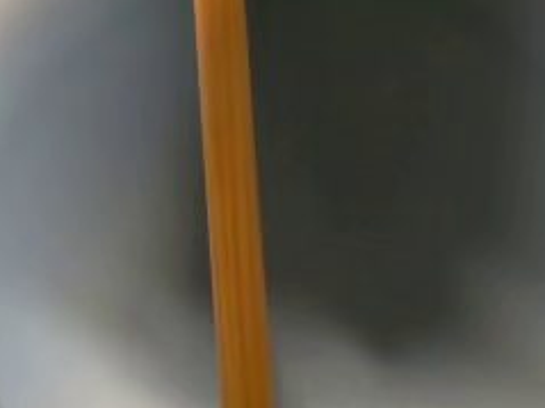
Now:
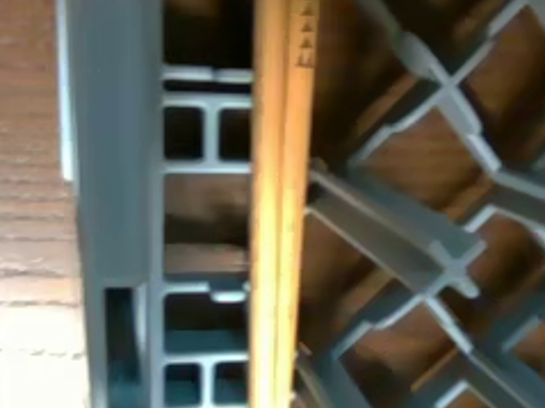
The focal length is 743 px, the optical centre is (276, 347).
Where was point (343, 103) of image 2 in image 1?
out of view
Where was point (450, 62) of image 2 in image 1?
out of view
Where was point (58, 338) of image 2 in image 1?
out of view
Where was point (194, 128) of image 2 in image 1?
out of view
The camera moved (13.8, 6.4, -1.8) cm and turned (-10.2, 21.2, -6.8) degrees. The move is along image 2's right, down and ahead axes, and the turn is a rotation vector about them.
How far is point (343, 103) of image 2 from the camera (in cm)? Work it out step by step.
Same point in image 1: out of view, so can't triangulate
Depth ≈ 19.8 cm
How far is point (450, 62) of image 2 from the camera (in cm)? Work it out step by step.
Same point in image 1: out of view, so can't triangulate
Depth ≈ 18.7 cm
